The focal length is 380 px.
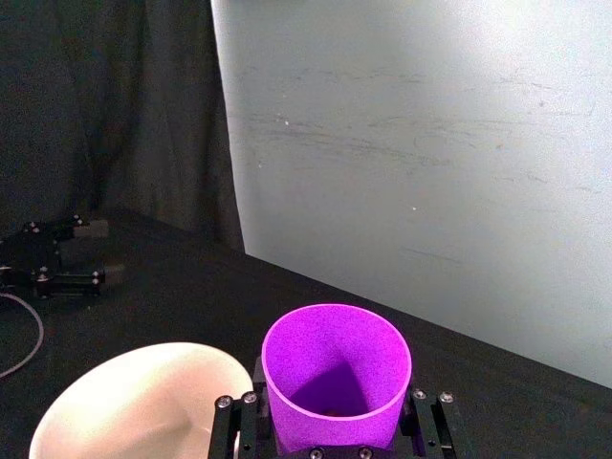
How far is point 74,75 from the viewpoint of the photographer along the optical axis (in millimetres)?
747

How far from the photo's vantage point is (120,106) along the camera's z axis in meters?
0.81

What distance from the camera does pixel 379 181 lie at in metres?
0.76

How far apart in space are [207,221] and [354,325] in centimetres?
82.4

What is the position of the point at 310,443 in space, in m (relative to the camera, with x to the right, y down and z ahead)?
(0.002, 0.068, 0.118)

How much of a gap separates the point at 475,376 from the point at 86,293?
1.291ft

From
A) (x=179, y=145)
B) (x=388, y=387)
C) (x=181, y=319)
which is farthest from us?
(x=179, y=145)

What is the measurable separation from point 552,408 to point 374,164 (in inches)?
20.41

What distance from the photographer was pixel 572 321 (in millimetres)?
632

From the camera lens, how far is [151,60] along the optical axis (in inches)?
31.94

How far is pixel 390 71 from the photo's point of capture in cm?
68.7

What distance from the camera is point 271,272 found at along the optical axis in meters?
0.57

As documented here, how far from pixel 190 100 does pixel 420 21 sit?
506 mm

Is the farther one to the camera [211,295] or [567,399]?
[211,295]

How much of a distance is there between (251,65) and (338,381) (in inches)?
33.33

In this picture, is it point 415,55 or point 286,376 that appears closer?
point 286,376

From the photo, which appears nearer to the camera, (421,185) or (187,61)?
(421,185)

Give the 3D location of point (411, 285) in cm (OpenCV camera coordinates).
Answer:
(22.4, 11.7, 79.1)

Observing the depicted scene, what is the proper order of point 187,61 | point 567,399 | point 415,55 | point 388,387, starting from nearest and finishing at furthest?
point 388,387 → point 567,399 → point 415,55 → point 187,61

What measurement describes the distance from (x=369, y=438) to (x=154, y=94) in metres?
0.88

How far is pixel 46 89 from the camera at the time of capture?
72.3 cm

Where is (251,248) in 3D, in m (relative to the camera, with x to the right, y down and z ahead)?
(-0.152, 0.051, 1.056)

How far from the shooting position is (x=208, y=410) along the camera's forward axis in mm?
304
